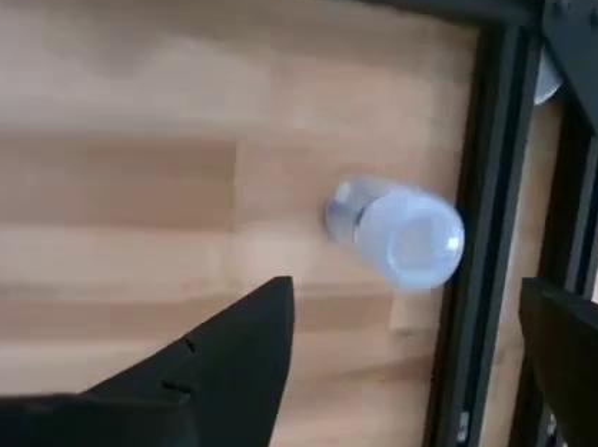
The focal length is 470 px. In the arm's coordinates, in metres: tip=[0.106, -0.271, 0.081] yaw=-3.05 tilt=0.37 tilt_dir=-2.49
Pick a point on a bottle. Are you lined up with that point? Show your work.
Bottle: at (392, 222)
Spot straight below the gripper: (348, 243)
Gap right in the picture ≈ 0.009 m
Gap up in the picture ≈ 0.010 m
Picture right, in the arm's axes = (cos(yaw), sin(yaw)) = (cos(-3.05), sin(-3.05)) = (-0.996, -0.091)
Picture up, in the arm's axes = (-sin(yaw), cos(yaw)) = (0.091, -0.996)
Move = gap right · picture right + gap up · picture up = 0.009 · (-0.996, -0.091) + 0.010 · (0.091, -0.996) = (-0.008, -0.011) m
Target = tip + move = (0.106, -0.271) + (-0.008, -0.011) = (0.098, -0.282) m
Length of the move = √((-0.008)² + (-0.011)²) = 0.014 m
Lined up (within 0.02 m)? 0.014 < 0.02, so yes
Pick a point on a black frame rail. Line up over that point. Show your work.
Black frame rail: at (531, 14)
Spot straight below the gripper: (348, 243)
Gap right in the picture ≈ 0.082 m
Gap up in the picture ≈ 0.086 m
Picture right, in the arm's axes = (cos(yaw), sin(yaw)) = (cos(-3.05), sin(-3.05)) = (-0.996, -0.091)
Picture up, in the arm's axes = (-sin(yaw), cos(yaw)) = (0.091, -0.996)
Move = gap right · picture right + gap up · picture up = 0.082 · (-0.996, -0.091) + 0.086 · (0.091, -0.996) = (-0.074, -0.093) m
Target = tip + move = (0.106, -0.271) + (-0.074, -0.093) = (0.032, -0.364) m
Length of the move = √((-0.074)² + (-0.093)²) = 0.119 m
Lined up before the move (within 0.02 m)? 0.119 ≥ 0.02, so no
